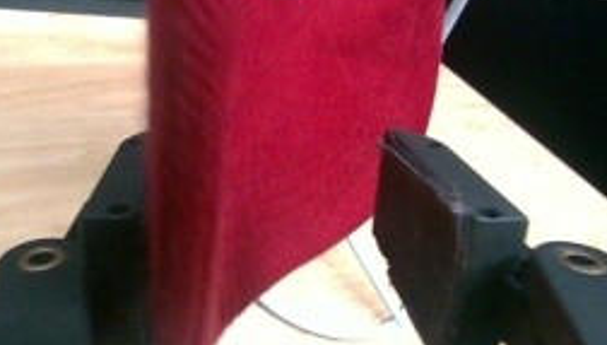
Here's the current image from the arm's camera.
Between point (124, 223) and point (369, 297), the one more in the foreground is point (124, 223).
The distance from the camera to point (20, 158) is 29.5 cm.
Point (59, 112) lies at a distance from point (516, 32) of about 112.0 cm.
